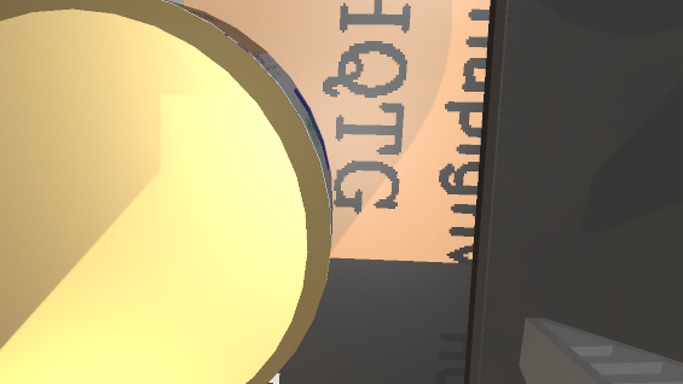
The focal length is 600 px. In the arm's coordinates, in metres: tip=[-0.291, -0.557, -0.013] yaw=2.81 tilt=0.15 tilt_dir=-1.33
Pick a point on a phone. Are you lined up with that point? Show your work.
Phone: at (588, 167)
Where the gripper would land: (243, 345)
Gap right in the image ~ 0.067 m
Gap up in the image ~ 0.028 m
Image right, in the arm's axes = (cos(yaw), sin(yaw)) = (cos(2.81), sin(2.81)) = (-0.946, 0.326)
Image up, in the arm's axes = (-sin(yaw), cos(yaw)) = (-0.326, -0.946)
Move = gap right * image right + gap up * image up = 0.067 * (-0.946, 0.326) + 0.028 * (-0.326, -0.946) = (-0.073, -0.005) m
Goal = tip + move = (-0.291, -0.557) + (-0.073, -0.005) = (-0.364, -0.562) m
Distance to move = sqrt((-0.073)**2 + (-0.005)**2) = 0.073 m
Lined up (within 0.02 m)? 0.073 >= 0.02, so no
